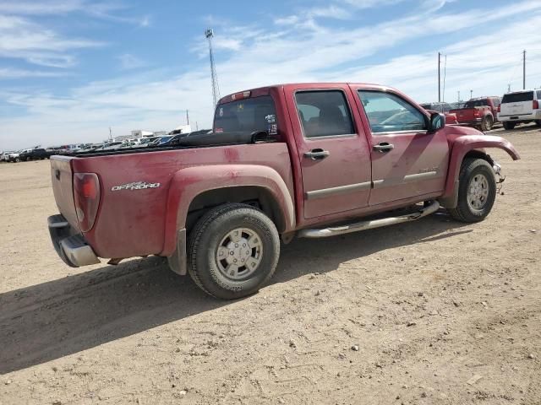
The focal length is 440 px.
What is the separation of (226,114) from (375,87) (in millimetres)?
1731

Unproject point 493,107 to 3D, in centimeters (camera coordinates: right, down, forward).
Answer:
(1264, -540, 2494)

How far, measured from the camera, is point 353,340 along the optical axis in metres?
3.09

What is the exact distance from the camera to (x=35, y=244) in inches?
264

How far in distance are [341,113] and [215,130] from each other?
158 cm

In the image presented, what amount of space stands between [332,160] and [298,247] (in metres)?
1.42

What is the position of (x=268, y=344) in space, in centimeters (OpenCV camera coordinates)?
(-2, 101, 312)

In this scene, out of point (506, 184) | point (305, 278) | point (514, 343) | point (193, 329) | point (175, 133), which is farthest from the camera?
point (175, 133)

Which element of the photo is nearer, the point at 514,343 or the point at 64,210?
the point at 514,343

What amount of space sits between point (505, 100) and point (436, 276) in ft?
69.8

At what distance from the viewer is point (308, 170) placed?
13.8 feet

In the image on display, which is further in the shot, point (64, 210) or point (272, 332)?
point (64, 210)

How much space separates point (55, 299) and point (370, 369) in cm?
315

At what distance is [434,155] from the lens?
5270 millimetres

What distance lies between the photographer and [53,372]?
2980mm

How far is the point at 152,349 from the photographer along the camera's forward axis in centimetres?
318

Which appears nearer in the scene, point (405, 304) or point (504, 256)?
point (405, 304)

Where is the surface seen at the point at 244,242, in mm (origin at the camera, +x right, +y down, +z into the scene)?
(-229, 356, 3900)

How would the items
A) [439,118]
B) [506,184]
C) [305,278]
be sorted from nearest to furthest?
[305,278], [439,118], [506,184]

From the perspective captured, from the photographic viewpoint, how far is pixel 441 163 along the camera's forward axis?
5.36 meters

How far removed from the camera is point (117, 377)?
2857mm

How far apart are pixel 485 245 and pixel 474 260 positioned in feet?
1.72

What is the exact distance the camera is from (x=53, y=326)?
3.73 m
